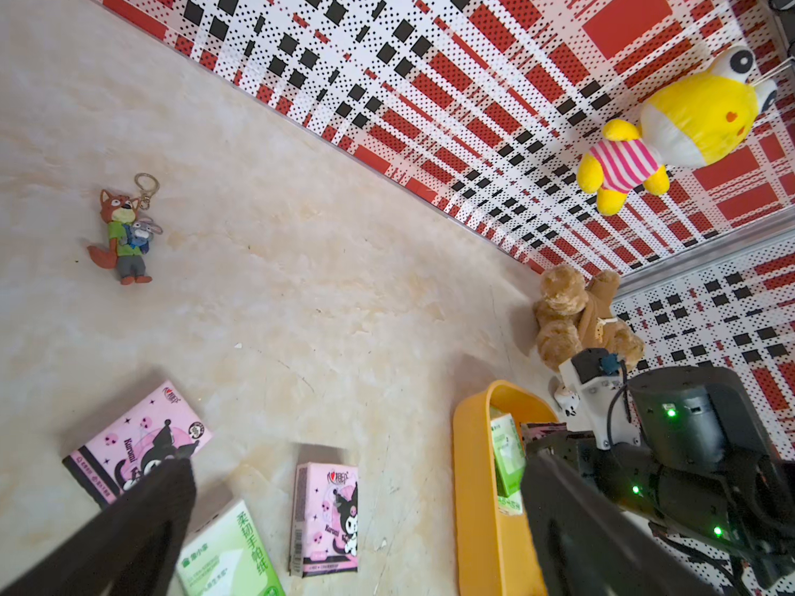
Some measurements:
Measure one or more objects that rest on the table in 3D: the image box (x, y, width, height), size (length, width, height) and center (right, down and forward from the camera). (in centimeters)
pink tissue pack: [290, 463, 68, 114], [7.1, 5.6, 2.4], [-6.4, 17.3, 31.6] cm
fox keychain: [88, 173, 74, 113], [11.0, 4.6, 2.3], [-23.2, -6.5, 28.4] cm

